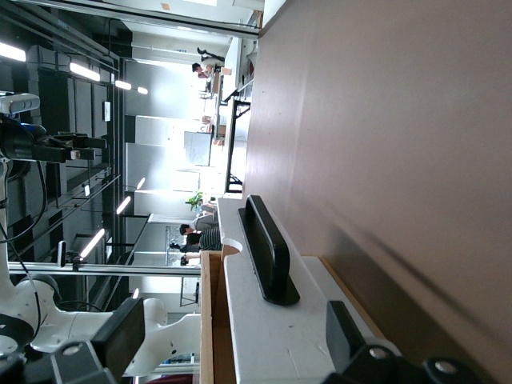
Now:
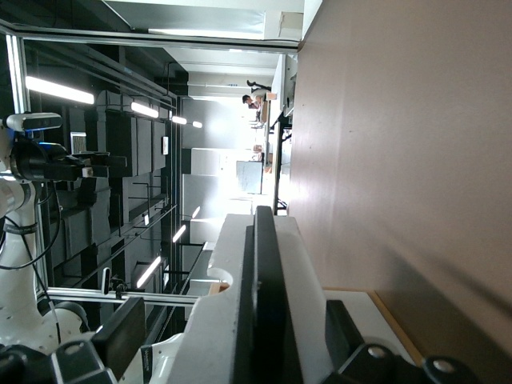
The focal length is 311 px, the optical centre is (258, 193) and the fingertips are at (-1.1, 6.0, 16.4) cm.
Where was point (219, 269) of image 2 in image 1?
[230, 239]
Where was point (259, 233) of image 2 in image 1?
[260, 215]
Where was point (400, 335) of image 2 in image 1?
[343, 289]
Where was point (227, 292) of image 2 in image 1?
[242, 253]
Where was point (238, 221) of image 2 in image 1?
[229, 204]
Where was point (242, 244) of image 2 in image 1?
[239, 222]
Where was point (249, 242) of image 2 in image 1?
[244, 221]
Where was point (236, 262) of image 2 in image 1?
[239, 234]
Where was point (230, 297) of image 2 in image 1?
[245, 256]
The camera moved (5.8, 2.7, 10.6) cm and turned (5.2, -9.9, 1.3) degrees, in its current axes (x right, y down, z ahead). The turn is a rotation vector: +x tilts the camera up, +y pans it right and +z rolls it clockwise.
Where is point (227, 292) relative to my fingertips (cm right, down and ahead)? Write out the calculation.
Same point in image 1: (242, 253)
Lens distortion: small
Corrected for the turn = (242, 253) rotated by (-5.2, 9.9, -1.3) degrees = (298, 283)
Disparity in x = 298 - 227 = 71 px
Pixels from centre = 298 - 258 = 40 px
Depth = (focal length * move right - pixels from centre * move ahead) / disparity = (311 * 5.8 - 40 * 10.6) / 71 = (1803.8 - 424) / 71 = 1379.8 / 71 = 19.4 cm
Right of the camera = (x - centre x) * depth / focal length = (227 - 258) * 19.4 / 311 = -1.9 cm
Down from the camera = (y - centre y) * depth / focal length = (292 - 193) * 19.4 / 311 = 6.2 cm
Offset = (right, down, depth) - fingertips = (-1.9, 6.2, 19.4) - (-1.1, 6.0, 16.4) = (-0.8, 0.2, 3.0) cm
Between the fingers? no
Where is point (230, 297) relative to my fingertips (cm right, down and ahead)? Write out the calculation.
Same point in image 1: (245, 256)
Lens distortion: small
Corrected for the turn = (245, 256) rotated by (-5.2, 9.9, -1.3) degrees = (301, 286)
Disparity in x = 301 - 230 = 71 px
Pixels from centre = 301 - 258 = 43 px
Depth = (focal length * move right - pixels from centre * move ahead) / disparity = (311 * 5.8 - 43 * 10.6) / 71 = (1803.8 - 455.8) / 71 = 1348 / 71 = 19.0 cm
Right of the camera = (x - centre x) * depth / focal length = (230 - 258) * 19.0 / 311 = -1.7 cm
Down from the camera = (y - centre y) * depth / focal length = (297 - 193) * 19.0 / 311 = 6.4 cm
Offset = (right, down, depth) - fingertips = (-1.7, 6.4, 19.0) - (-1.1, 6.0, 16.4) = (-0.6, 0.4, 2.6) cm
Between the fingers? no
